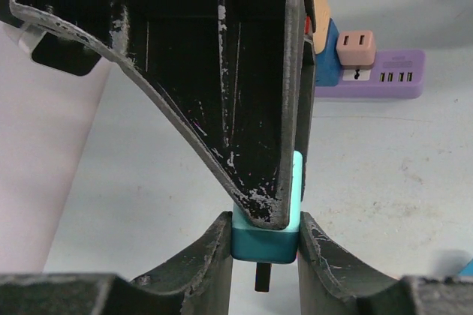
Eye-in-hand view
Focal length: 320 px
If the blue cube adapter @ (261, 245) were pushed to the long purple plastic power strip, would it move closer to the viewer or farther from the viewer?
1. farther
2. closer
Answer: 1
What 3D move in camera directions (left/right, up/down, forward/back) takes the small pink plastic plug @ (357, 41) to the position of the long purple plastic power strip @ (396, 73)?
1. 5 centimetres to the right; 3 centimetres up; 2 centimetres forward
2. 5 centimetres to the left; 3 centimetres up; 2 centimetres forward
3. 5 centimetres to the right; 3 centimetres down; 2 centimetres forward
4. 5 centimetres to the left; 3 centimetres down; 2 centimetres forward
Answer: 3
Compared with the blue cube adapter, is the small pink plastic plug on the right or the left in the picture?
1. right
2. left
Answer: 1
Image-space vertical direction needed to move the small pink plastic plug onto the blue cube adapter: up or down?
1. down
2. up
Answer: 1
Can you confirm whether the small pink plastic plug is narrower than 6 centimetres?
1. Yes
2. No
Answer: 1
